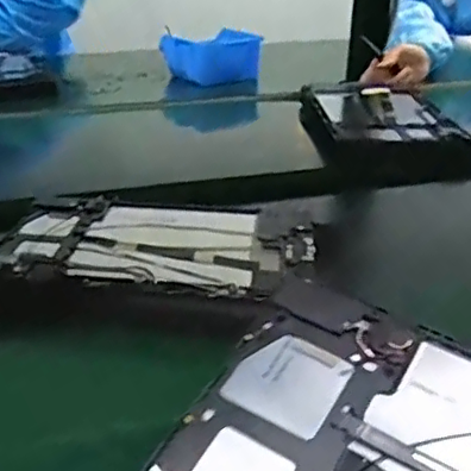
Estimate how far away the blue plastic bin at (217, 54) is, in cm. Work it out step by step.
Edge pixels: (158, 47), (263, 41)
Physical span ≈ 16.4 cm
Apparent span = √((263 - 158)² + (47 - 41)²) = 105 px
Focal length ≈ 680 px
Distance from the camera = focal length · physical span / apparent span = 680 · 16.4 / 105 = 106.2 cm
